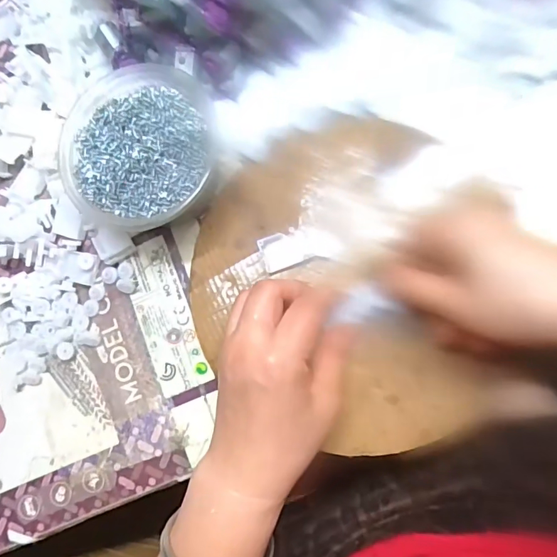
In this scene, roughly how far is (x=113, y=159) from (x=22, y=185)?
3.89 inches

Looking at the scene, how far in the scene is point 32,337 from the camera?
0.329m

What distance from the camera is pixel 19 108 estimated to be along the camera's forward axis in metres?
0.345

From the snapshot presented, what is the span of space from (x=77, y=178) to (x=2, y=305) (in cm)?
12.3

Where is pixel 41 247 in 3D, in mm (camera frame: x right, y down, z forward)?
(-174, -23, 327)

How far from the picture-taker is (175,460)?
307 mm

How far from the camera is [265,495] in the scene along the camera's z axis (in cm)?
24.6

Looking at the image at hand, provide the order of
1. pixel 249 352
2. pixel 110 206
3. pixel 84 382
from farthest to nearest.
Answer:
pixel 84 382
pixel 110 206
pixel 249 352

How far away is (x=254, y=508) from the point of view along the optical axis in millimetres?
246

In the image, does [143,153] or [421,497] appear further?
[421,497]

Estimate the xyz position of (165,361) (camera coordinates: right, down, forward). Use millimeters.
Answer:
(-81, 59, 318)

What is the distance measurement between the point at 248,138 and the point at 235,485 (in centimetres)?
23.2

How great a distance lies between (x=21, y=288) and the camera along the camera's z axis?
33.4 cm

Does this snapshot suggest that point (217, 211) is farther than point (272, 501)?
Yes

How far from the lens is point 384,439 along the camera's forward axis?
0.287m

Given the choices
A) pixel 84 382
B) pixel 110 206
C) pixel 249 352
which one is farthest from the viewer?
pixel 84 382

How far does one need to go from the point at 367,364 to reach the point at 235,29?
24.2cm

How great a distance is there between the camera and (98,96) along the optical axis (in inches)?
12.04

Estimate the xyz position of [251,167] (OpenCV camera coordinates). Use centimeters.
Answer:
(-2.0, -8.2, 32.7)

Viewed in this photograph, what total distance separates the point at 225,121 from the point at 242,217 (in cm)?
7.2

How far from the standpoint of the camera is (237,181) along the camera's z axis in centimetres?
32.7

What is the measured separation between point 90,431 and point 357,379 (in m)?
0.189

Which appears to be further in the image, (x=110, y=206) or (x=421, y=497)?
(x=421, y=497)
